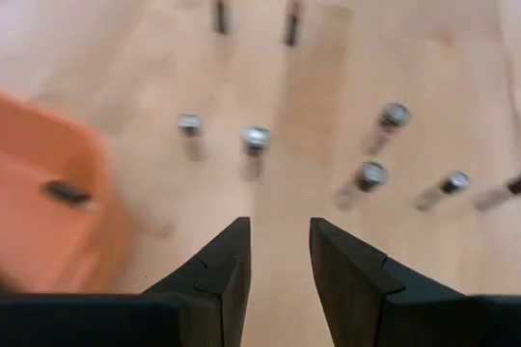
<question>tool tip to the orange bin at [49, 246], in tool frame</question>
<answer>The move is 14.0 centimeters to the left, 5.2 centimeters down and 7.0 centimeters forward.</answer>
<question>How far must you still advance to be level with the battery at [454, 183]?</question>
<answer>Roughly 7.0 centimeters ahead of the tips.</answer>
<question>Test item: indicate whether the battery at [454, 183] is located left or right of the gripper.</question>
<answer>I'm going with right.</answer>
